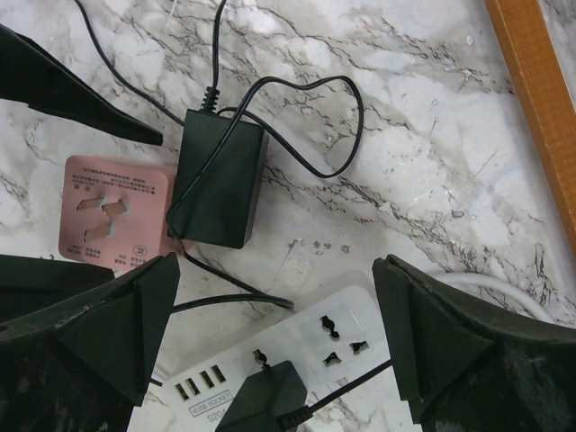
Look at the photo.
In image coordinates where x increases rightward, what sign, positive or negative, does the horizontal displacement from the black adapter at column 214, row 215 to the white power strip at column 325, row 355 have?
positive
If a tool must reach the white power strip at column 325, row 355 from the side not facing the black adapter at column 214, row 215, is that right or left, from the camera's view?
right
Measuring distance in pixels from the image's bottom edge, which of the white power strip at column 325, row 355 or the black adapter at column 214, row 215 is farther?
the black adapter
